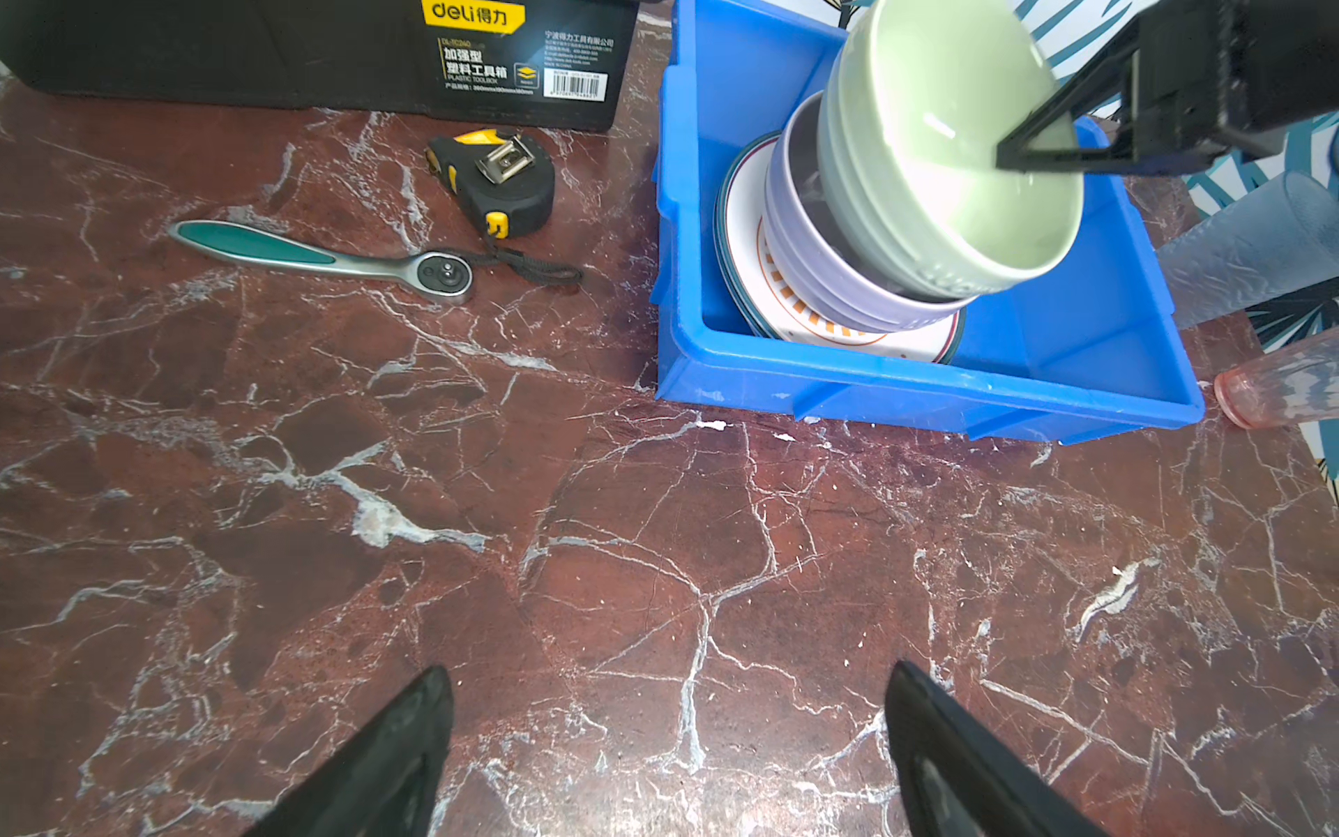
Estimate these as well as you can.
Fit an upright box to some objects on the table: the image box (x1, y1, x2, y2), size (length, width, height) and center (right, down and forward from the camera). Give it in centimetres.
- green ratchet wrench: [169, 220, 474, 305]; [15.0, 2.6, 1.8]; [-19.3, -8.3, 26.9] cm
- black yellow tape measure: [425, 128, 555, 240]; [7.0, 6.1, 3.5]; [-11.0, -13.9, 30.4] cm

